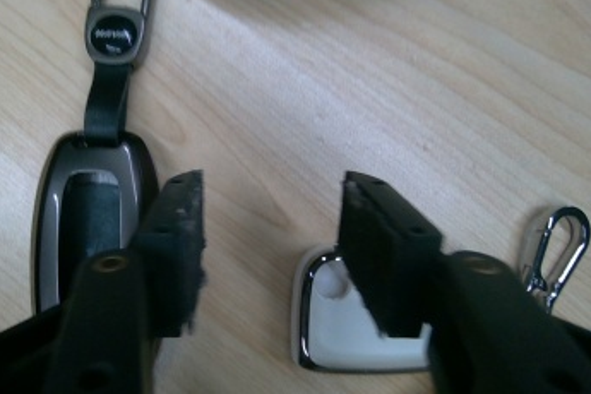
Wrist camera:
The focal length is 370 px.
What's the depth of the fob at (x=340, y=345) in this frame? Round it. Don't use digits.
Thirteen centimetres.

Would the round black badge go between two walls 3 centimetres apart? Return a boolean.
True

